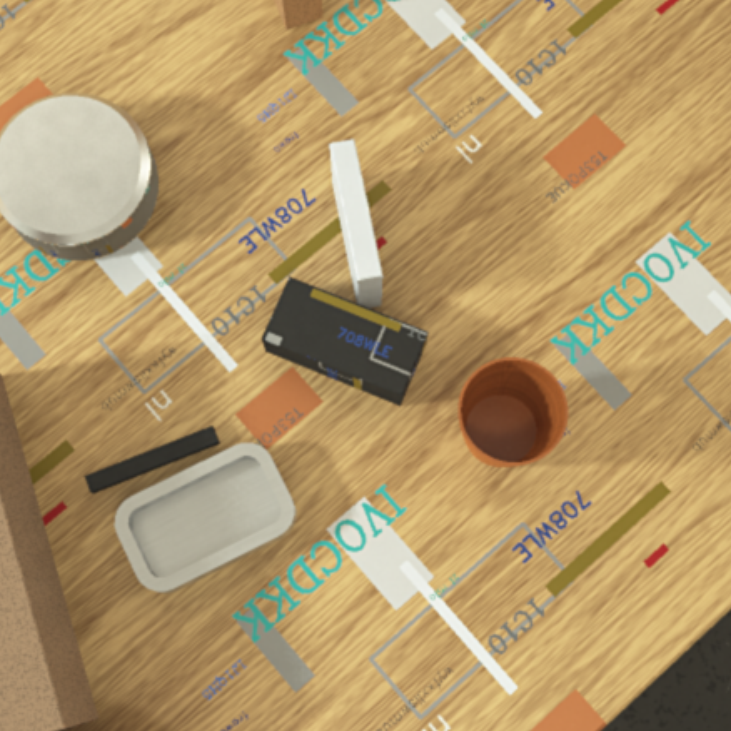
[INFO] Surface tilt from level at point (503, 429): 0 degrees
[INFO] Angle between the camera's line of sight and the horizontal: 77 degrees
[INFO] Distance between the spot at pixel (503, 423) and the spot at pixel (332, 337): 10.0 cm
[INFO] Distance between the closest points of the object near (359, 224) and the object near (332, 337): 0.4 cm
